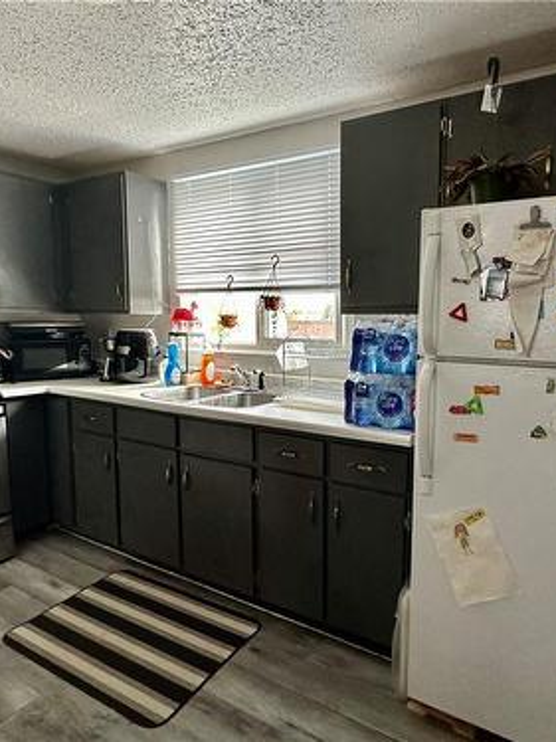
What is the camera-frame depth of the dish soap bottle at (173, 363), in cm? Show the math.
Edge pixels: (176, 341), (170, 386)
Real span across the line of sight ≈ 26.3 cm
Apparent span = sqrt((176 - 170)^2 + (386 - 341)^2) = 45 px
Focal length ≈ 490 px
Distance from the camera = focal length * real span / apparent span = 490 * 26.3 / 45 = 286.4 cm
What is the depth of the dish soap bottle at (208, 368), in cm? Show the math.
Edge pixels: (207, 350), (206, 386)
Real span across the line of sight ≈ 20.9 cm
Apparent span = sqrt((207 - 206)^2 + (386 - 350)^2) = 36 px
Distance from the camera = focal length * real span / apparent span = 490 * 20.9 / 36 = 284.5 cm
